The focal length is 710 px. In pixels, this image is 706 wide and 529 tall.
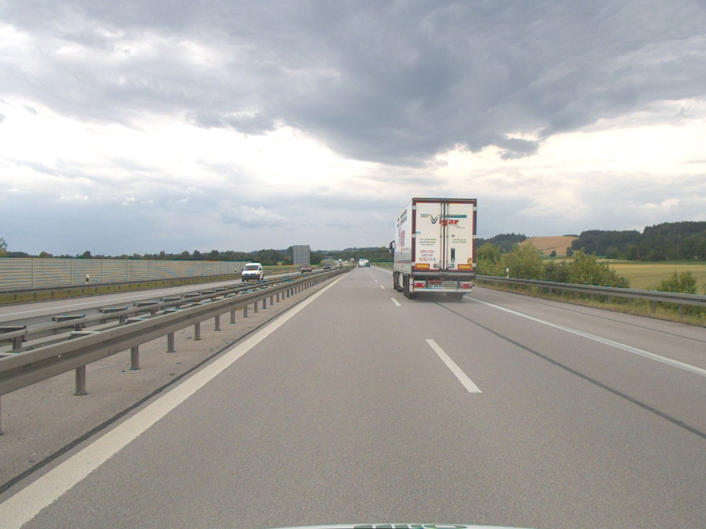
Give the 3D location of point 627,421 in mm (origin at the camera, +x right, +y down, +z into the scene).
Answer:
(2690, 1468, 6920)

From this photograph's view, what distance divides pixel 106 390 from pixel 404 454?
440 centimetres

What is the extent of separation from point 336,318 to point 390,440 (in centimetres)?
1370

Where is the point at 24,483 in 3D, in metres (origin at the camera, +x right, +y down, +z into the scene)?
(-2.23, 1.42, 4.91)

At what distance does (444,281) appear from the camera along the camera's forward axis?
2772cm

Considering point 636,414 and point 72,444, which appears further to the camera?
point 636,414

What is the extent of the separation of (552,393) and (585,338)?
6744 mm

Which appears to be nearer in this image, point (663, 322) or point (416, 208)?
point (663, 322)

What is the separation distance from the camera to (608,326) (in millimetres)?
17254

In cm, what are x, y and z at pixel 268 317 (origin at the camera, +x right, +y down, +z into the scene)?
(-230, 137, 1946)

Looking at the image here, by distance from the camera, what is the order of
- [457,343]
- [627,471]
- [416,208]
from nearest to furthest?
1. [627,471]
2. [457,343]
3. [416,208]

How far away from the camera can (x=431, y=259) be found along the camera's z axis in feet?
90.0

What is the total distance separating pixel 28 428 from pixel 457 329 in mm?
11031

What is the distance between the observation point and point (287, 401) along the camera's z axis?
7.83 metres

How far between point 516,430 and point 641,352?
22.1ft

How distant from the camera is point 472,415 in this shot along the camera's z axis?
23.3 ft

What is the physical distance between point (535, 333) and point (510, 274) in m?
35.0

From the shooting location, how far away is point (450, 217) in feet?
89.9

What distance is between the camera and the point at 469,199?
90.0 ft

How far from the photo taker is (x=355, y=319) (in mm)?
19063

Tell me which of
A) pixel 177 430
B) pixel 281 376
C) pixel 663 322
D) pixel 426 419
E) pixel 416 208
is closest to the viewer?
pixel 177 430

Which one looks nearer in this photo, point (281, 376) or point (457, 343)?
point (281, 376)

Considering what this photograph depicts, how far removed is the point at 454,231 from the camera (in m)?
27.4
